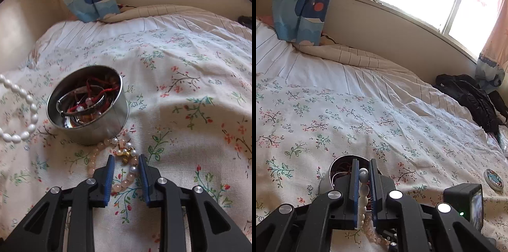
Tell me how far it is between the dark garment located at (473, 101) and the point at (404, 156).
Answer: It's about 82.7 centimetres.
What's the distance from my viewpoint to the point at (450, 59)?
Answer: Roughly 115.4 centimetres from the viewpoint.
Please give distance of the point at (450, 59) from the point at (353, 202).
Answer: I'd say 136.7 centimetres.
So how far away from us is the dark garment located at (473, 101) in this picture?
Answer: Approximately 91.1 centimetres.
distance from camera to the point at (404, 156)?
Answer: Its depth is about 34.2 centimetres.
